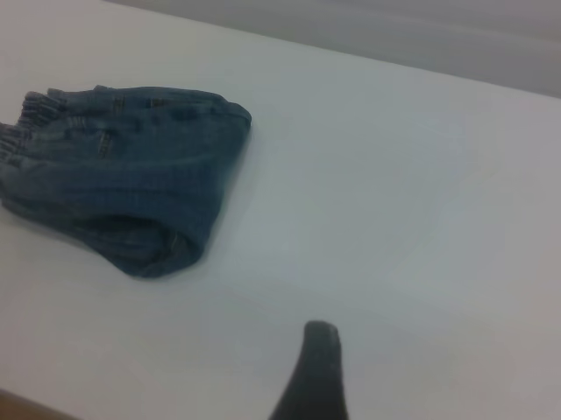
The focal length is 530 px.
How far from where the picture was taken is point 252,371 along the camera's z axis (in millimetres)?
469

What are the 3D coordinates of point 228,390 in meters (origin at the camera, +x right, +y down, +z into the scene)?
(-0.041, 0.151, 0.459)

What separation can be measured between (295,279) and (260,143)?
203 mm

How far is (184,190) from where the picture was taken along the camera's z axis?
1.770ft

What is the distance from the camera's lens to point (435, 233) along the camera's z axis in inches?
22.48

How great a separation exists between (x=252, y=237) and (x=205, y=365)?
14.6 centimetres

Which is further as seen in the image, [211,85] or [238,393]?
[211,85]

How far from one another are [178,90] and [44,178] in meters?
0.213

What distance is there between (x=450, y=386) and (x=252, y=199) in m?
0.276

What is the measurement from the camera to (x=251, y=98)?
0.711 metres

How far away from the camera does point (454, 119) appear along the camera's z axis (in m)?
0.689

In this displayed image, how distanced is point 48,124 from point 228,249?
0.823 ft

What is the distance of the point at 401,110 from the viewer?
700mm

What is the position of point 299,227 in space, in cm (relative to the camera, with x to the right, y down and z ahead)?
(2.4, 1.4, 57.1)

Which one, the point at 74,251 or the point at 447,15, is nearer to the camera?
the point at 74,251

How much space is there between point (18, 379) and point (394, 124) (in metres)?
0.503

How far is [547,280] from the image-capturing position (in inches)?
21.10

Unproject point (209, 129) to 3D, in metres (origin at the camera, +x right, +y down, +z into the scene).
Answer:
(-0.078, -0.100, 0.618)

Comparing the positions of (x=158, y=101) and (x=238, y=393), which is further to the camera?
(x=158, y=101)

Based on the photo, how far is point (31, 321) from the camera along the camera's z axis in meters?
0.493

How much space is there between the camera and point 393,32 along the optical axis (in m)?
0.812
